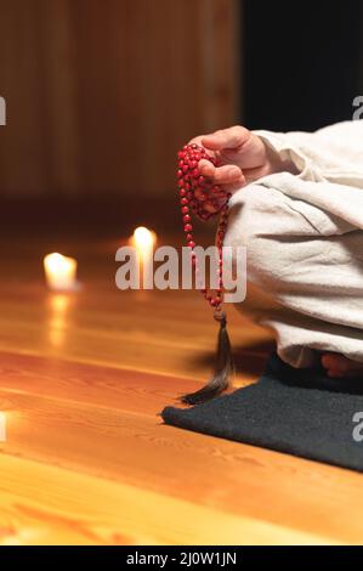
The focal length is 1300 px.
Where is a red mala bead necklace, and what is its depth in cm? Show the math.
Position in the image: (206, 209)
Opposite edges: (194, 143), (219, 394)
Size in the image = sqrt((219 - 194)^2 + (394 - 143)^2) = 252 px
True size: about 32.6 cm
Depth = focal length * true size / size in the image = 1300 * 32.6 / 252 = 168.2 cm
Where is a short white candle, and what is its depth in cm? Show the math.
Position in the image: (61, 272)
Opposite edges: (50, 254), (71, 290)
Size in the image = sqrt((71 - 50)^2 + (290 - 254)^2) = 42 px
True size: about 7.7 cm
Depth = focal length * true size / size in the image = 1300 * 7.7 / 42 = 238.3 cm
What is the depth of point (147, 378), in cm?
177.3
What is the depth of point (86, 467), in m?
1.488
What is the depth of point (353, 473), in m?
1.461
